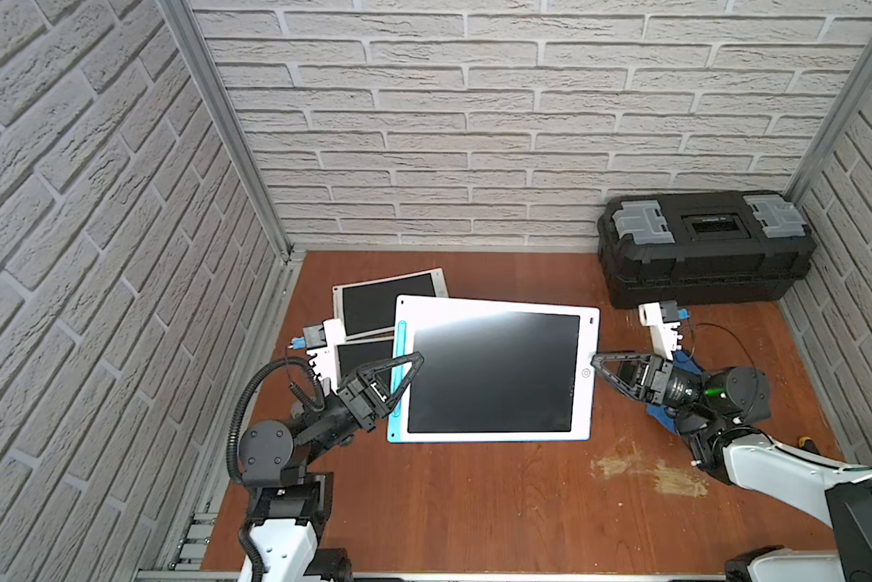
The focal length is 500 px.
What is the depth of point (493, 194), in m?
1.156
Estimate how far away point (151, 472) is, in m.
0.806
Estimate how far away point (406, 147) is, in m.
1.057
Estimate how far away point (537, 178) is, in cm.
112.3
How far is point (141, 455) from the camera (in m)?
0.779
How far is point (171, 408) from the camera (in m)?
0.852
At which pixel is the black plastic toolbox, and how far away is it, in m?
(719, 248), 1.030 m
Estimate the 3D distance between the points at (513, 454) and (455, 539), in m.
0.173
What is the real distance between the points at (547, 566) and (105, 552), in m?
0.644
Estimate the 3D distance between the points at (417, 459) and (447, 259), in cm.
49.6
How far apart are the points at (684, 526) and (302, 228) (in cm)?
103.5
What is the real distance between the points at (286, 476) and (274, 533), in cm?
7.9
